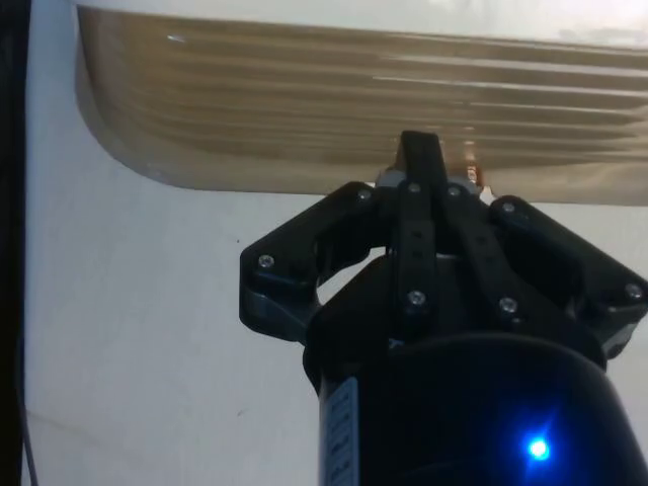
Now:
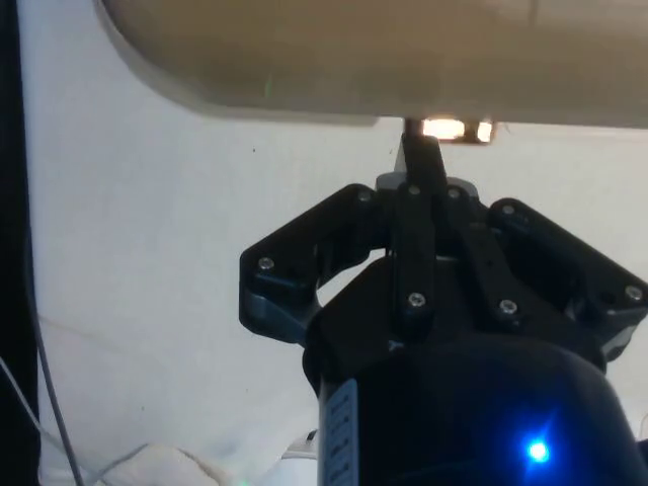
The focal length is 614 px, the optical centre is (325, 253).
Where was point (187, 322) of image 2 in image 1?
[173, 413]
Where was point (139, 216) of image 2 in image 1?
[129, 305]
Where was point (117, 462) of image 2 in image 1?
out of view
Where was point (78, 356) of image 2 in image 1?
[62, 452]
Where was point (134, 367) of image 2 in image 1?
[118, 462]
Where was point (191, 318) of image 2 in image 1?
[177, 408]
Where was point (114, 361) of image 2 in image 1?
[99, 457]
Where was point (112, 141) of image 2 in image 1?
[107, 234]
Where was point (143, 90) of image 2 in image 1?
[137, 188]
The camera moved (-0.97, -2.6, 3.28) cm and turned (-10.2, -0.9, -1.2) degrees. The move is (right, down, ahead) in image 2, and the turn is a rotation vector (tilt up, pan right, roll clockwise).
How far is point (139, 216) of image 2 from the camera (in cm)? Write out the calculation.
Match in image 1: (129, 305)
Lens distortion: small
Corrected for the turn = (129, 305) rotated by (10.2, 0.9, 1.2) degrees = (139, 191)
Shift in y = 191 − 216 = -25 px
Pixels from centre = 191 − 253 = -62 px
Depth = (focal length × move down − pixels from centre × move ahead) / shift = (614 × (-2.6) − (-62) × 3.28) / (-25) = (-1596.4 − (-203.36)) / (-25) = -1393.04 / (-25) = 55.7 cm
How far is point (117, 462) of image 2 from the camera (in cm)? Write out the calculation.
Match in image 1: out of view, so can't triangulate
Depth by eye ≈ 84.1 cm
